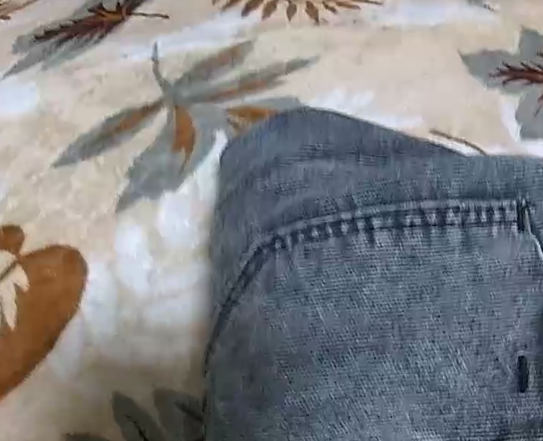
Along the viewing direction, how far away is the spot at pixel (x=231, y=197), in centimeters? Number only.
18.4
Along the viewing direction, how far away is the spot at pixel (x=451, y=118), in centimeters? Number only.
25.9
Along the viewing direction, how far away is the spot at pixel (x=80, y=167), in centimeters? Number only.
25.5
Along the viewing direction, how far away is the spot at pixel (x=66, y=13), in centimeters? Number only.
39.8
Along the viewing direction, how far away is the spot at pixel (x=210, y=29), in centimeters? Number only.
33.3
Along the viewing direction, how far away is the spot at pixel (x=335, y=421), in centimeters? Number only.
12.1
